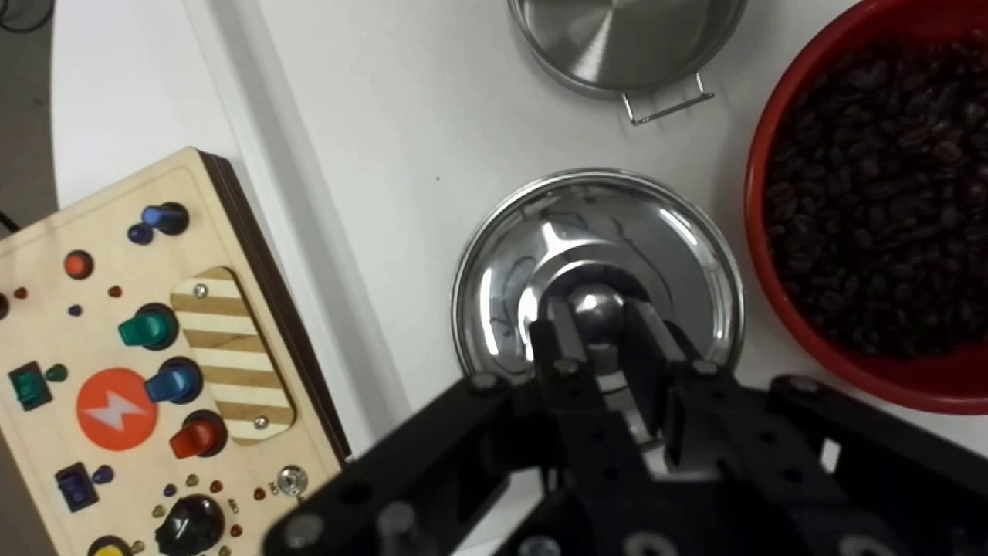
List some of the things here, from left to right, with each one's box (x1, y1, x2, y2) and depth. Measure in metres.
- wooden busy board: [0, 148, 348, 556]; 0.263 m
- metal pot: [509, 0, 747, 126]; 0.265 m
- red bowl: [745, 0, 988, 414]; 0.234 m
- dark coffee bean: [766, 181, 794, 201]; 0.243 m
- dark coffee bean: [818, 290, 844, 312]; 0.246 m
- dark coffee bean: [868, 205, 888, 231]; 0.244 m
- dark coffee bean: [889, 196, 915, 220]; 0.243 m
- dark coffee bean: [896, 127, 930, 147]; 0.239 m
- dark coffee bean: [932, 141, 963, 164]; 0.238 m
- dark coffee bean: [939, 205, 963, 229]; 0.241 m

